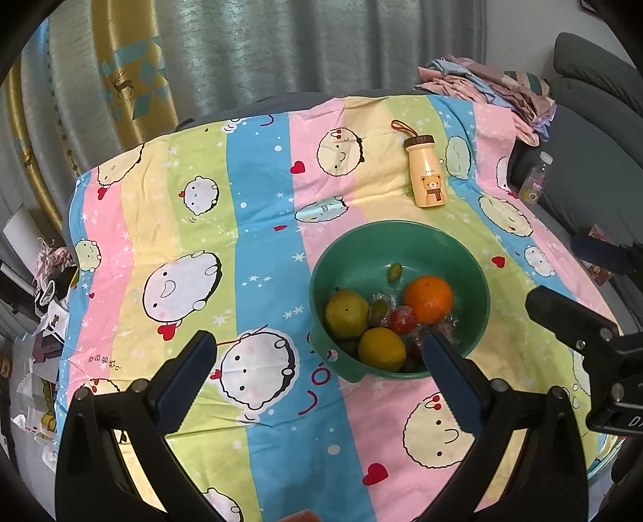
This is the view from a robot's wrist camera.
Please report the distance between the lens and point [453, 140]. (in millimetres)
463 mm
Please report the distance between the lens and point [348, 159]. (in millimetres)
439 mm
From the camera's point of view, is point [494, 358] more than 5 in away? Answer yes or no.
yes
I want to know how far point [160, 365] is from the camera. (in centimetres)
27.8 cm
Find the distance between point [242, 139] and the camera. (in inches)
15.9 in
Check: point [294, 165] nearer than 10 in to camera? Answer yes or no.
no
